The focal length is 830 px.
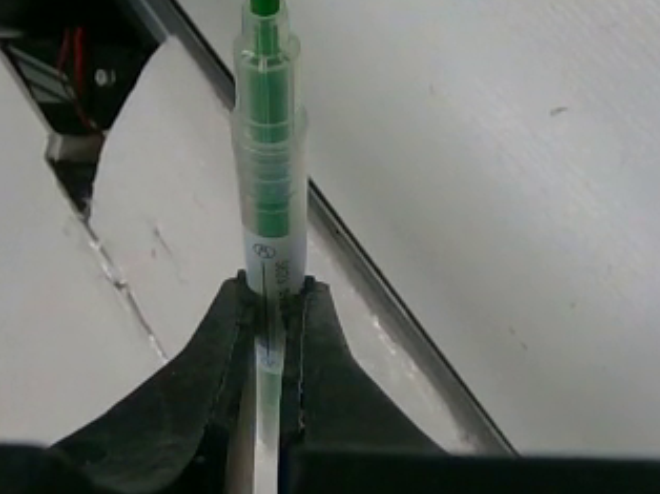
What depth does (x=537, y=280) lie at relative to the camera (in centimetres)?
32.1

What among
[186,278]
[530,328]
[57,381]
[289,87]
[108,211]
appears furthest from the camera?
[57,381]

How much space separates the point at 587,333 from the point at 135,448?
25.9 centimetres

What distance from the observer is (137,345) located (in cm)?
50.5

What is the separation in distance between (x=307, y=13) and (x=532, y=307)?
6.81 inches

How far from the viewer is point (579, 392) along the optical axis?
1.028 ft

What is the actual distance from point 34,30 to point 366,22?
234 millimetres

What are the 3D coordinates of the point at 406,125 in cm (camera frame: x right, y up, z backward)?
(3.3, 5.3, -35.4)

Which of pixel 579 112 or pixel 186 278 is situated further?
pixel 186 278

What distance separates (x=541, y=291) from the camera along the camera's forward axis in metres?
0.320

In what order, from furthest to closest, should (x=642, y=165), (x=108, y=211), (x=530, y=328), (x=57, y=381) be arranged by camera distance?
1. (x=57, y=381)
2. (x=108, y=211)
3. (x=530, y=328)
4. (x=642, y=165)

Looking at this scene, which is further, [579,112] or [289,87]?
[579,112]

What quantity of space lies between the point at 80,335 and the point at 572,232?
359mm

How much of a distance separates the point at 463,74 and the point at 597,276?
0.096 m

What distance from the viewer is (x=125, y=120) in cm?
47.7

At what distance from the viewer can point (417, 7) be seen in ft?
1.129

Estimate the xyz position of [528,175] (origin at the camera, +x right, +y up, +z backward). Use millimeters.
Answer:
(76, 28, -318)

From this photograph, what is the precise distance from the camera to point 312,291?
138mm

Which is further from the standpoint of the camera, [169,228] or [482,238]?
[169,228]

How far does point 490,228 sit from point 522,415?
7.4cm

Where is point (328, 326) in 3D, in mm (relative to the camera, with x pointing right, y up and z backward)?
(0, -11, -119)

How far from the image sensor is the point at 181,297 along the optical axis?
1.526 feet

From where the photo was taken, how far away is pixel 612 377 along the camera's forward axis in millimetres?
304
